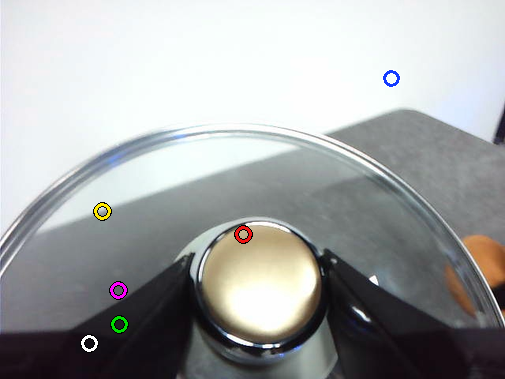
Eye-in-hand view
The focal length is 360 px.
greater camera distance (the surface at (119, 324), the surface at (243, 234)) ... the surface at (243, 234)
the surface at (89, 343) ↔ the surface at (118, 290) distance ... 0.60 meters
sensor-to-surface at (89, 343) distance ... 0.06 meters
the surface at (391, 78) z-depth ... 1.06 meters
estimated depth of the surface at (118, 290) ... 0.61 meters
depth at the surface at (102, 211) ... 0.78 meters
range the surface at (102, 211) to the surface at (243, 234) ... 0.75 meters
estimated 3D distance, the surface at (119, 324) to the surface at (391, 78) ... 1.12 meters
